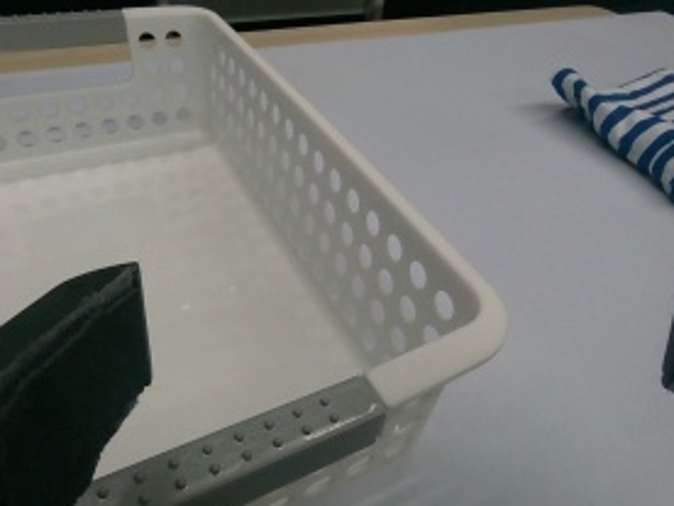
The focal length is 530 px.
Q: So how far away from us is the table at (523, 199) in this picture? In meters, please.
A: Its depth is about 0.311 meters.
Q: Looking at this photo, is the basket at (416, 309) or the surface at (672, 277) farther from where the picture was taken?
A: It would be the surface at (672, 277).
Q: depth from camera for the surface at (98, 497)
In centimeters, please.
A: The surface at (98, 497) sits about 9.6 centimeters away.
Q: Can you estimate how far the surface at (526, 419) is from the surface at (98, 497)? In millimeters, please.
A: I'd say 153 millimeters.
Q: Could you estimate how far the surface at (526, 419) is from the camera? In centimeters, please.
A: The surface at (526, 419) sits about 19.7 centimeters away.
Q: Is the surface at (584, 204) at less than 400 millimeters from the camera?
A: Yes
